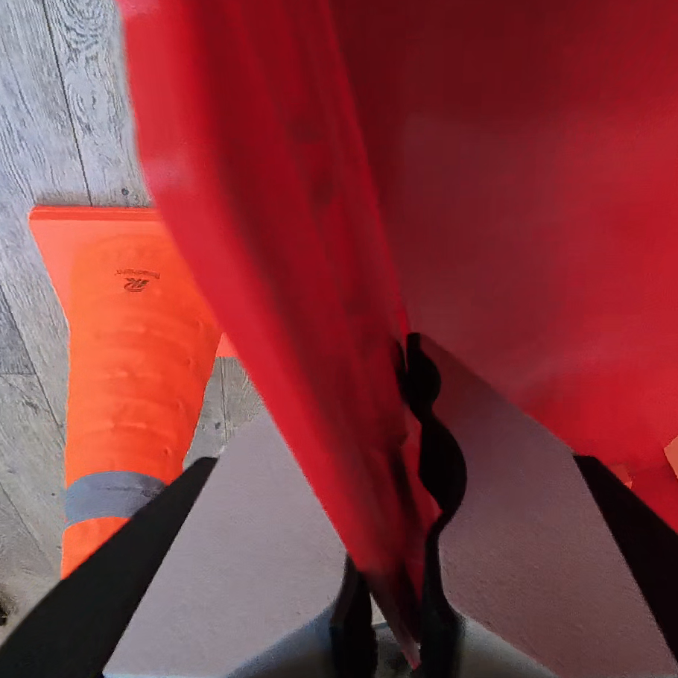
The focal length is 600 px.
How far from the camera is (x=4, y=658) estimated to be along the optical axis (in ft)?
0.223

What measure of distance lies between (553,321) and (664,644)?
0.425 ft

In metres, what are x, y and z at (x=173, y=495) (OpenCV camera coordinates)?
(-0.024, 0.024, 0.090)

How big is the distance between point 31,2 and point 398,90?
80.2cm

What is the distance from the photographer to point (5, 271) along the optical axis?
3.368 feet

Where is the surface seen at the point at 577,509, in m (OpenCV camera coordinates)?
(0.034, 0.024, 0.080)

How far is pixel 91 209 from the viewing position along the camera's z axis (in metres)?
0.936

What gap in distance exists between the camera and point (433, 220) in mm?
154

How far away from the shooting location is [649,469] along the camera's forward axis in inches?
9.16

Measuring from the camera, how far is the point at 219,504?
0.288 ft

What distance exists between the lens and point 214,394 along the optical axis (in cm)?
125.7

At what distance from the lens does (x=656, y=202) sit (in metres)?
0.158

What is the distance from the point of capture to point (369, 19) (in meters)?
0.123

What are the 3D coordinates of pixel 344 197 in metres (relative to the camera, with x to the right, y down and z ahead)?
(0.002, -0.021, 0.097)
